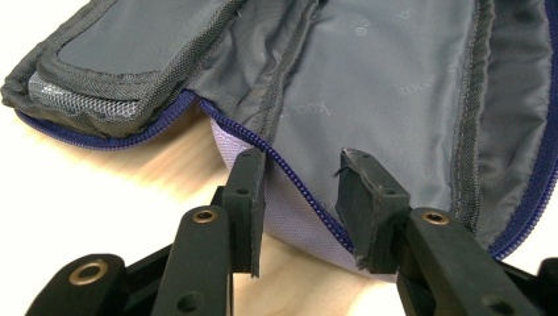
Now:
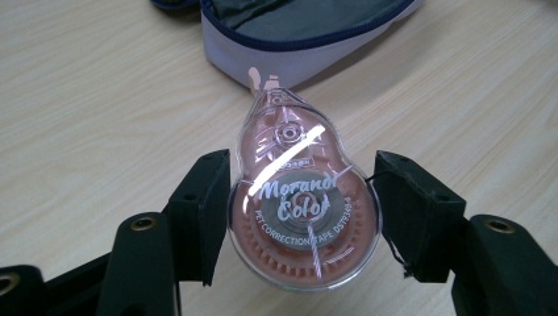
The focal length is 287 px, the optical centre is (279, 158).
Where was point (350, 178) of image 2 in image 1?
moved
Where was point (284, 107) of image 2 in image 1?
moved
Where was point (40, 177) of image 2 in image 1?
out of view
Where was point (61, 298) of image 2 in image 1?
on the gripper
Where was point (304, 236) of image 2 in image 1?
out of view
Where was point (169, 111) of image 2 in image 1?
out of view
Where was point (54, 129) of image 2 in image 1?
out of view
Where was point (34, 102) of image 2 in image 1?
out of view
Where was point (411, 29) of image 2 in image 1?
out of view
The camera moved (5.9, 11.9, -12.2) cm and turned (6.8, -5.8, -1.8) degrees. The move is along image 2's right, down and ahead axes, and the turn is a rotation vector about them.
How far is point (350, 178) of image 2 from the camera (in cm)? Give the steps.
Match in image 1: it moved, so can't triangulate
Depth by eye ≈ 9.1 cm
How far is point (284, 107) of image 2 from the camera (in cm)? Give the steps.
Match in image 1: it moved, so can't triangulate
Depth by eye ≈ 11.0 cm
